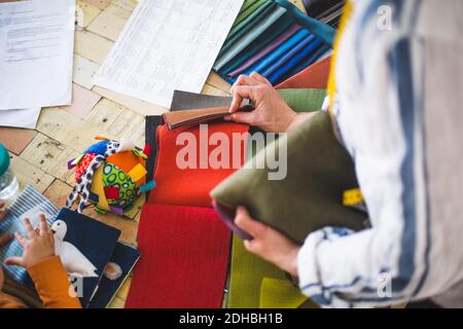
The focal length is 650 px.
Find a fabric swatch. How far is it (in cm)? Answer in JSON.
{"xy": [299, 183], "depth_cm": 99.2}
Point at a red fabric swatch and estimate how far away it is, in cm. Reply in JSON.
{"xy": [180, 258], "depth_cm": 113.4}
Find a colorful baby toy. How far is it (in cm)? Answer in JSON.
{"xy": [110, 176], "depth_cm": 112.2}
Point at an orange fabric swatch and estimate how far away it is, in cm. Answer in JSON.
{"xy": [199, 162], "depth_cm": 120.3}
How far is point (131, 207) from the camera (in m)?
1.189
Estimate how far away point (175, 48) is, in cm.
136.0
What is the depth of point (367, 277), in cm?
87.8
